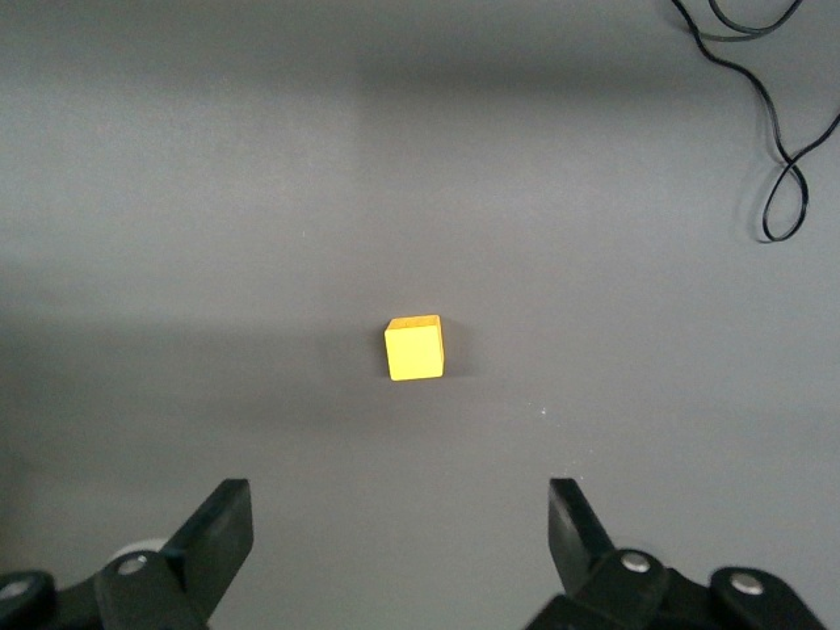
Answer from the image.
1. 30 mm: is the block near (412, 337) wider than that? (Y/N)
Y
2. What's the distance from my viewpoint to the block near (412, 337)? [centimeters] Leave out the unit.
48.0
